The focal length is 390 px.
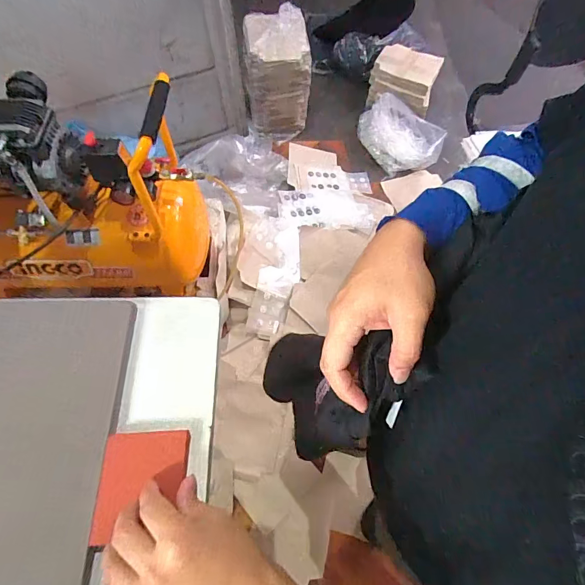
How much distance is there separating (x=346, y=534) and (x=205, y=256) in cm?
90.5

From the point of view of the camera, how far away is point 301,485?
1250 mm

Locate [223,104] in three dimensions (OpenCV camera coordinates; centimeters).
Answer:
(-27.1, -74.3, 149.1)

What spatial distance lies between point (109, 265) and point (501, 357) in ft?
3.013

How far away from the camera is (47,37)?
108.4cm

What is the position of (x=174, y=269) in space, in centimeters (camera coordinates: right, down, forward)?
(-30.7, -6.6, 104.1)

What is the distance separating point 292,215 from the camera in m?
1.518

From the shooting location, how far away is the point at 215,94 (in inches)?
56.97

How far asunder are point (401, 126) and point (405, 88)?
17.6 centimetres

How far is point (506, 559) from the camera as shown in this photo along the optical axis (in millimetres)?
239

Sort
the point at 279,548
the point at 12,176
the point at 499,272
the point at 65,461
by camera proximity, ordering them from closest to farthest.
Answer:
the point at 499,272
the point at 65,461
the point at 12,176
the point at 279,548

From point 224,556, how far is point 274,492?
97.9 cm

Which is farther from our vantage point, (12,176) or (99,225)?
(99,225)

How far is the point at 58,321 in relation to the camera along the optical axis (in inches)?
18.70

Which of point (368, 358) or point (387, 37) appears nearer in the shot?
point (368, 358)

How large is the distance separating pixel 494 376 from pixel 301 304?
105.4cm

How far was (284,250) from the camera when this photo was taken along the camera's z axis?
145.6 cm

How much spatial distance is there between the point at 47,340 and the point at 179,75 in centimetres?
116.3

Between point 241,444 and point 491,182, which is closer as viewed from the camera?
point 491,182

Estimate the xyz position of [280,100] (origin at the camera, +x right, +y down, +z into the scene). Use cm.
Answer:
(-5.1, -82.3, 160.5)

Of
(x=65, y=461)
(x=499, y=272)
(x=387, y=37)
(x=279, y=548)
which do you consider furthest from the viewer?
(x=387, y=37)

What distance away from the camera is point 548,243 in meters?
0.298

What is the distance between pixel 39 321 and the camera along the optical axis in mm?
472
